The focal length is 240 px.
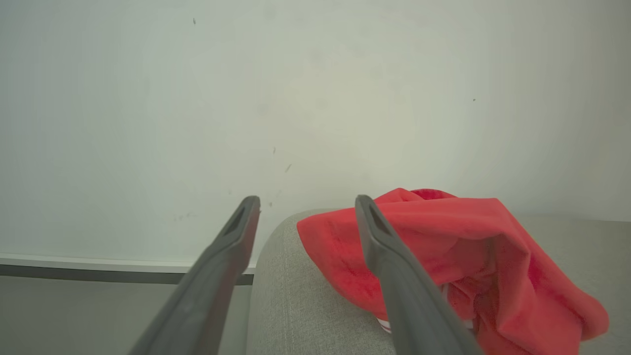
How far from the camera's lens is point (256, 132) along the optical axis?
46.7 cm

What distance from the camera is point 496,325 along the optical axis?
0.535 ft

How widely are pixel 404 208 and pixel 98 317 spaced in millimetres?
673

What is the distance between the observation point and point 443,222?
0.491ft

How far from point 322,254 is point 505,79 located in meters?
0.55

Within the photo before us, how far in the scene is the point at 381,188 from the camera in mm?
555

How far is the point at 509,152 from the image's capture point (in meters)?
0.55

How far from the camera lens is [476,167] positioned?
1.834 ft

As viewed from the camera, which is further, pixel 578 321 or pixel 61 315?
pixel 61 315

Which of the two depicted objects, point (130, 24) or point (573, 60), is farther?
point (573, 60)

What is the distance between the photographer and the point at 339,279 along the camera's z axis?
18.2 cm

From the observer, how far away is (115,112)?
42.1 centimetres

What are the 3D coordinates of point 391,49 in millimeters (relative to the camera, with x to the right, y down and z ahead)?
(135, -259, 428)

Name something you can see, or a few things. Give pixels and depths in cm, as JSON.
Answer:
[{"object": "dark skirting", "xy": [98, 274], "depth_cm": 56.5}, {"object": "seat", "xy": [305, 305], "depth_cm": 24.1}]

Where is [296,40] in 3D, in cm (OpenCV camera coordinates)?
(-3.3, -26.1, 40.6)

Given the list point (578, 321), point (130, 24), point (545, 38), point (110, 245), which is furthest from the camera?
point (110, 245)

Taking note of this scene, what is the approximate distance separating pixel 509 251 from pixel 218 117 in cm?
46.0

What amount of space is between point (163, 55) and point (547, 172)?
86.9 cm
